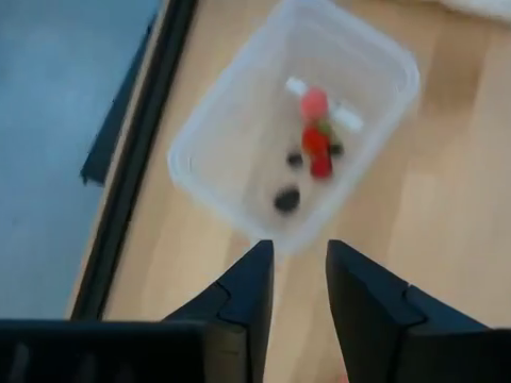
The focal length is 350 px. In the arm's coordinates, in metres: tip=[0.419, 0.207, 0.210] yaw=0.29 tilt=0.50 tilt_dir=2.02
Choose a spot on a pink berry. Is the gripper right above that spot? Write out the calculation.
Pink berry: pixel (313, 101)
Where the gripper would land: (302, 247)
Offset right in the picture ~ 0.012 m
Offset up in the picture ~ 0.130 m
Picture right, in the arm's axes = (cos(yaw), sin(yaw)) = (cos(0.29), sin(0.29)) = (0.958, 0.286)
Picture up, in the arm's axes = (-sin(yaw), cos(yaw)) = (-0.286, 0.958)
Move = offset right * picture right + offset up * picture up = 0.012 * (0.958, 0.286) + 0.130 * (-0.286, 0.958) = (-0.026, 0.128) m
New position = tip + move = (0.419, 0.207) + (-0.026, 0.128) = (0.393, 0.335) m
Length of the move = sqrt((-0.026)**2 + 0.128**2) = 0.131 m
Lined up (within 0.02 m)? 0.131 >= 0.02, so no
